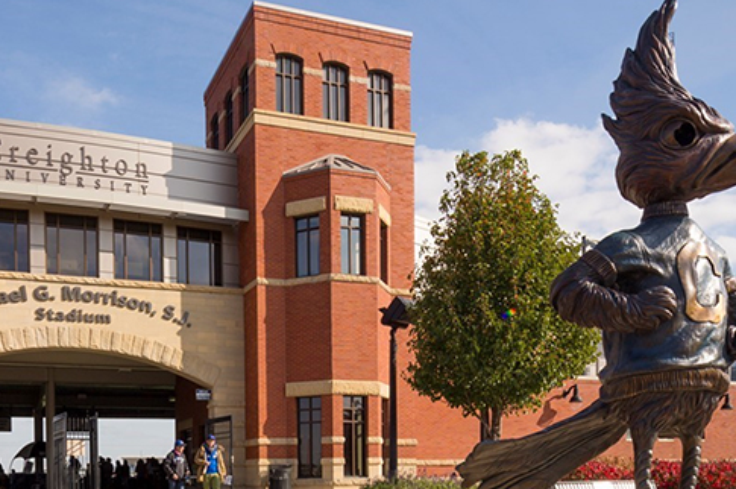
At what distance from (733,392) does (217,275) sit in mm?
21253

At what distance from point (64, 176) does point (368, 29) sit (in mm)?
10357

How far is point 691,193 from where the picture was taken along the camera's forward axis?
600cm

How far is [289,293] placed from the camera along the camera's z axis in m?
27.3

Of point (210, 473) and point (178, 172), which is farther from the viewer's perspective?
point (178, 172)

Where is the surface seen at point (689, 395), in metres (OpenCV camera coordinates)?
(1.99, 0.93, 5.64)

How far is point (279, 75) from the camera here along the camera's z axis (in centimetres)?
2884

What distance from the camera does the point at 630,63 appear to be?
6.24 meters

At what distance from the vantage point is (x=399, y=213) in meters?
29.5

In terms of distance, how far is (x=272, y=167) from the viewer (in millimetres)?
27926

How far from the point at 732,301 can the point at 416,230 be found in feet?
94.6

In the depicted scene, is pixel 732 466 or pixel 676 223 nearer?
pixel 676 223

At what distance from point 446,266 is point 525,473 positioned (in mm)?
10630

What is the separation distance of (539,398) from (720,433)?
21913 mm

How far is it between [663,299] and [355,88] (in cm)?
2457

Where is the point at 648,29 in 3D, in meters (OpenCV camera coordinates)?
(1.89, -1.45, 6.22)

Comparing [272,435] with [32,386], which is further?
[32,386]

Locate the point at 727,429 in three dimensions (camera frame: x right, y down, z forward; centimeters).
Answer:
(1436, 736, 3626)

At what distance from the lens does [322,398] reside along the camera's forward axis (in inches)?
1030

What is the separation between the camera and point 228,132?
3199cm

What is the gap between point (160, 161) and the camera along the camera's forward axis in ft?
92.2

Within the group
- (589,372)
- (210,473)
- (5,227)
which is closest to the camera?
(210,473)

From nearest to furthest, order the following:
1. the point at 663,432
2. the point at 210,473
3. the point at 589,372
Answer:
the point at 663,432 → the point at 210,473 → the point at 589,372
